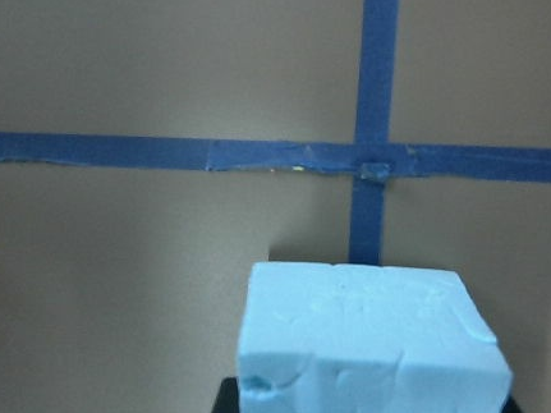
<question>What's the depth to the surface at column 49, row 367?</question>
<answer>21.1 centimetres</answer>
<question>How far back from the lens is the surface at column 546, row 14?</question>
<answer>16.1 centimetres</answer>
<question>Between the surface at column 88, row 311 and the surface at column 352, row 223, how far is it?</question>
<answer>9.4 centimetres</answer>
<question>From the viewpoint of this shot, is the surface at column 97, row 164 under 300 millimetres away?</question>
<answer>Yep</answer>
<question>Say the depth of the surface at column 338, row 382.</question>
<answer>12.9 centimetres</answer>
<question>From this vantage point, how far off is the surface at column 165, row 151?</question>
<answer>19.0 centimetres</answer>
